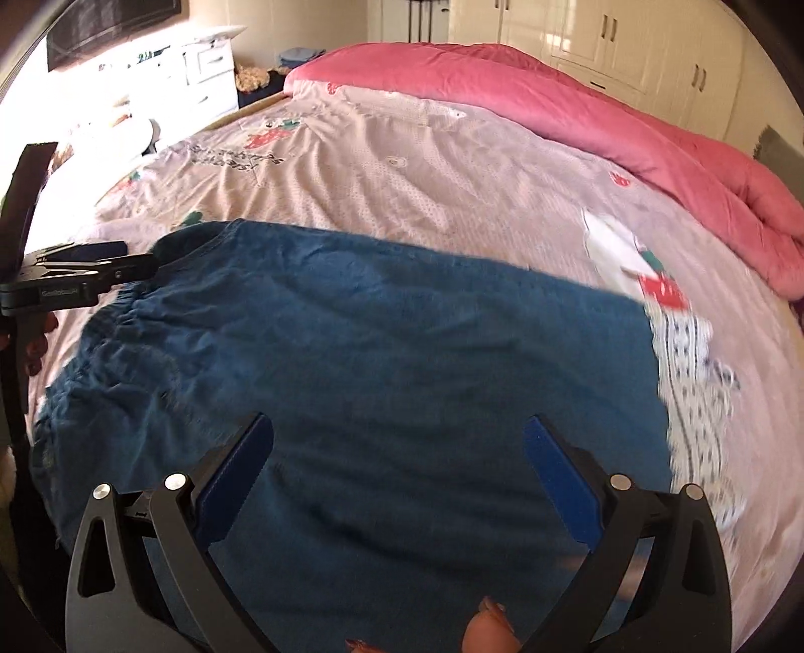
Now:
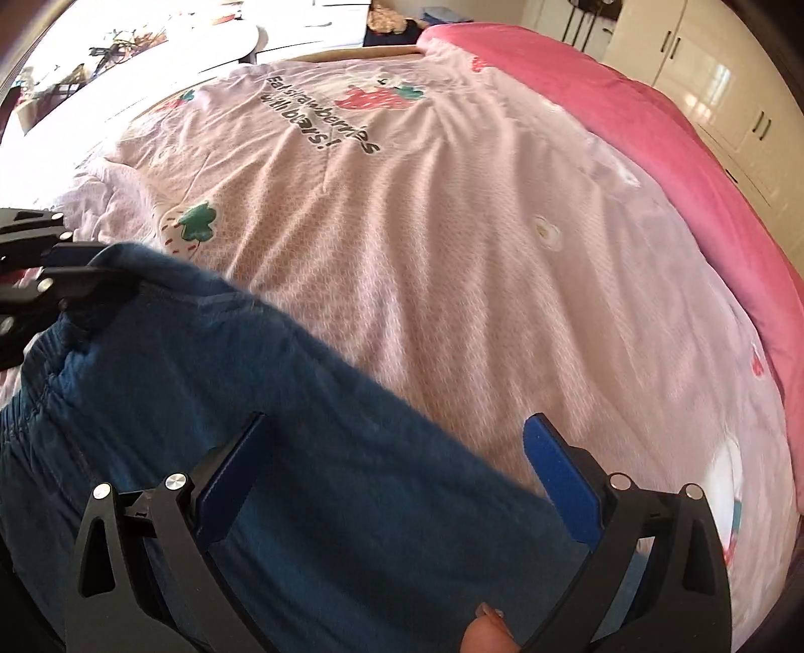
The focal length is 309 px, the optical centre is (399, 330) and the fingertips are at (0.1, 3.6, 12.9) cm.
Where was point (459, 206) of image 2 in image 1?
[338, 167]
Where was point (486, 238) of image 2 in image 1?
[357, 175]
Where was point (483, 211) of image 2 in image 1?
[353, 165]
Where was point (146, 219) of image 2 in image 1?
[153, 235]
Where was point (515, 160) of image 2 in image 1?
[368, 135]
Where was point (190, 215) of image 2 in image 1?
[186, 218]
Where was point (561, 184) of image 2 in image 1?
[402, 136]
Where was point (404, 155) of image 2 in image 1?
[299, 157]
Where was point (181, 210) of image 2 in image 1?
[177, 220]
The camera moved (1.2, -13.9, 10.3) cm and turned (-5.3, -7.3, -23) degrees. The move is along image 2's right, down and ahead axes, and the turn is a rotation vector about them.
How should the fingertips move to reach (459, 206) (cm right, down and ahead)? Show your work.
In image 1: (338, 167)
Lens distortion: too large to triangulate
Depth ≈ 19.7 cm
Right of the camera ≈ 4.1 cm
Down from the camera ≈ -8.6 cm
Offset = (right, down, depth) - fingertips = (4.1, -8.6, 19.7) - (0.1, 3.6, 12.9) = (4.0, -12.2, 6.8) cm
If I closed now, would that point be between the fingertips? no
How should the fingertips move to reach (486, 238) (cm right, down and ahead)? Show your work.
In image 1: (357, 175)
Lens distortion: too large to triangulate
Depth ≈ 18.7 cm
Right of the camera ≈ 5.6 cm
Down from the camera ≈ -5.9 cm
Offset = (right, down, depth) - fingertips = (5.6, -5.9, 18.7) - (0.1, 3.6, 12.9) = (5.5, -9.5, 5.8) cm
If I closed now, would that point be between the fingertips? no
